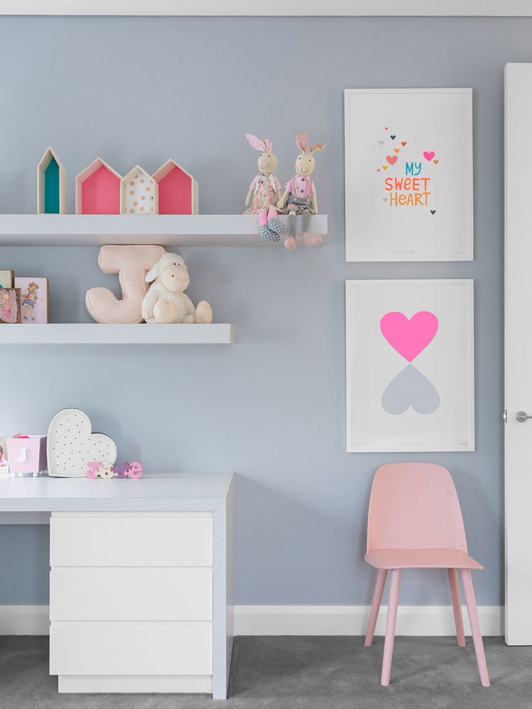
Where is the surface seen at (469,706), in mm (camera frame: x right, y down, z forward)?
(687, 1192, 1983)

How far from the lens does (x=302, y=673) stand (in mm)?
2208

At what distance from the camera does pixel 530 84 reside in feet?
7.96

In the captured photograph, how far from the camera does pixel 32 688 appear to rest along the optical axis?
2.13 metres

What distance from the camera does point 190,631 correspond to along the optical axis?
6.67ft

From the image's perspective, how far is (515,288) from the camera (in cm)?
244

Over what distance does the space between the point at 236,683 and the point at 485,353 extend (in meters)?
1.66

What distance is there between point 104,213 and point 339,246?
1.00 meters

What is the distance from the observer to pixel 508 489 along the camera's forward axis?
2454 mm

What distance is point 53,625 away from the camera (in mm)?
2058

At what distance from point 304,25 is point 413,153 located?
72 cm

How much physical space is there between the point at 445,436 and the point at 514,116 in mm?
1367

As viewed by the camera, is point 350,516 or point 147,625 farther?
point 350,516

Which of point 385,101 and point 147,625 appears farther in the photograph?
point 385,101

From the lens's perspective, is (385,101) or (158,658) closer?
(158,658)

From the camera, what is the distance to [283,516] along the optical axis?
8.38 feet

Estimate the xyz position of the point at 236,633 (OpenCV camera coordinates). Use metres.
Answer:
(-0.13, 1.20, 2.53)

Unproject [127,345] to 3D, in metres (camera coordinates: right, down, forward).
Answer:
(-0.60, -0.04, 2.55)

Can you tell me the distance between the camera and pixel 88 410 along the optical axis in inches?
100

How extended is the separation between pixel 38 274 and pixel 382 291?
4.89 feet

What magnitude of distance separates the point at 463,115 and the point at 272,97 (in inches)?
32.3
